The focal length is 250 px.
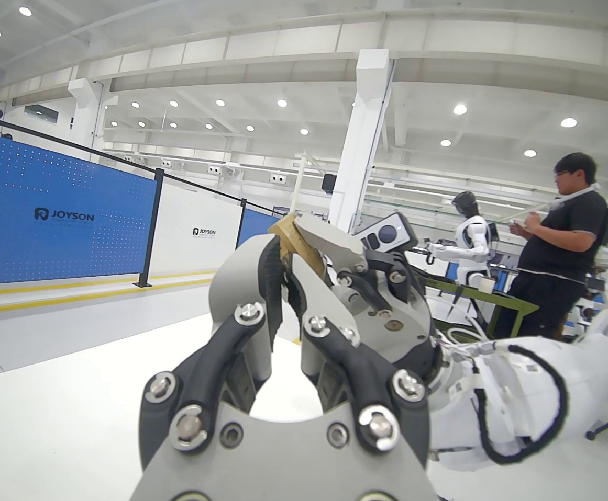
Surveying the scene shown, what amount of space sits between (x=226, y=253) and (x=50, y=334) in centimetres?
242.4

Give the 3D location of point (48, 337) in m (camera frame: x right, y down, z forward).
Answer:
(-1.421, 0.483, 1.237)

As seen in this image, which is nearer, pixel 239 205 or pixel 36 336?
pixel 36 336

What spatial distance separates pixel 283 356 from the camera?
1.889 feet

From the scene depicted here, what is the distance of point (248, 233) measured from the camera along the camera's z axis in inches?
156.89

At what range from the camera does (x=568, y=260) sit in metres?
1.485

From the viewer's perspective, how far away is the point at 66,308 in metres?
1.556

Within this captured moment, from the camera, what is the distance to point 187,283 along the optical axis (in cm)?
278.9

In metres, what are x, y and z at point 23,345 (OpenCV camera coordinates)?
(-1.441, 0.487, 1.104)

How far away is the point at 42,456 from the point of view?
0.221 m

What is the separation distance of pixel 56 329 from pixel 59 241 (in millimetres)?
721

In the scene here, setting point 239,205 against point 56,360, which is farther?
point 239,205

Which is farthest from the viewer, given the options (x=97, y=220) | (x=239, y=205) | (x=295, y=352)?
(x=239, y=205)

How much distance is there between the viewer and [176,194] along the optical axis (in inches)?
101.03

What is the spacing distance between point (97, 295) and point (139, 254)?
0.538m

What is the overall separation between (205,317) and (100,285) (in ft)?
6.593

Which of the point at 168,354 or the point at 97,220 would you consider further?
the point at 97,220

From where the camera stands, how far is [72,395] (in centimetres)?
31.4

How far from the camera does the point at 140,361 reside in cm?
43.0

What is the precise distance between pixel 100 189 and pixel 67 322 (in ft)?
3.422

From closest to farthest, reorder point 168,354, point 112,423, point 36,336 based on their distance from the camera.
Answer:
point 112,423 < point 168,354 < point 36,336

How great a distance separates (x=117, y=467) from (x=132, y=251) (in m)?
2.446

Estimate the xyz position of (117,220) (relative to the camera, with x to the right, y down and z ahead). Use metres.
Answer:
(-1.599, -0.261, 2.051)
